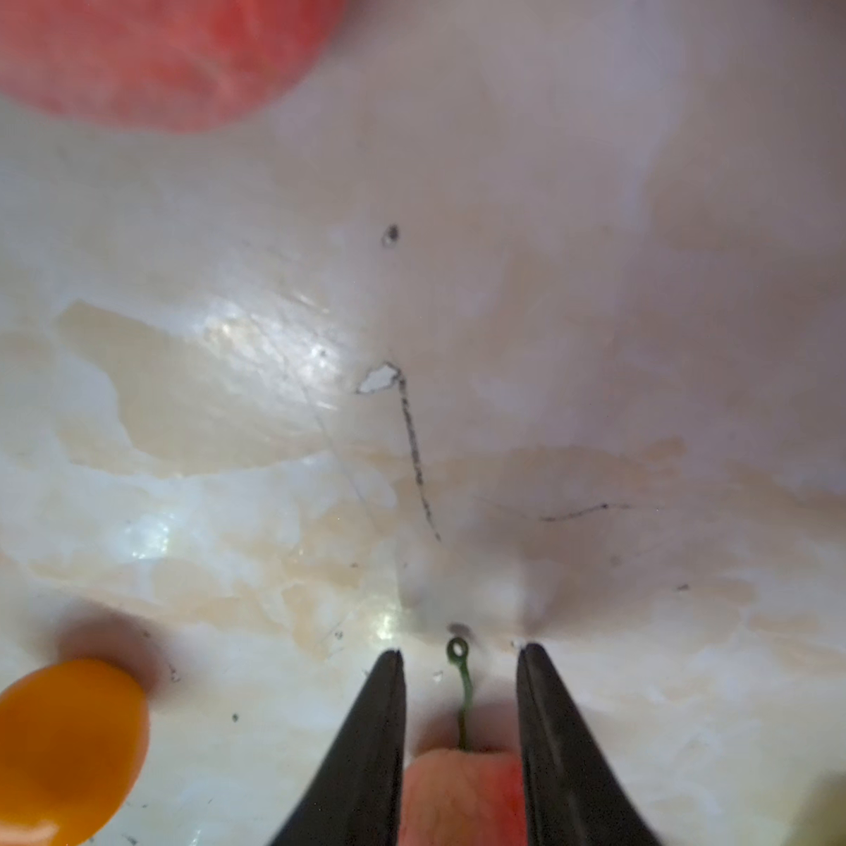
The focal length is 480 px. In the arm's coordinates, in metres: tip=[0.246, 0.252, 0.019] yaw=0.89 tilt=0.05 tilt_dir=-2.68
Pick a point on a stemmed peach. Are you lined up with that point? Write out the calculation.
Stemmed peach: pixel (462, 799)
Spot straight below the gripper: (458, 631)
Gap right in the image ≈ 0.001 m
Gap up in the image ≈ -0.030 m
Image right, in the arm's axes = (cos(yaw), sin(yaw)) = (cos(0.89), sin(0.89)) = (0.629, 0.777)
Image up, in the arm's axes = (-sin(yaw), cos(yaw)) = (-0.777, 0.629)
Move = gap right × image right + gap up × image up = 0.001 × (0.629, 0.777) + (-0.030) × (-0.777, 0.629) = (0.024, -0.018) m
Goal = tip + move = (0.246, 0.252) + (0.024, -0.018) = (0.270, 0.234) m
Distance to move = √(0.024² + (-0.018)²) = 0.030 m
Lined up (within 0.02 m)? 0.030 ≥ 0.02, so no
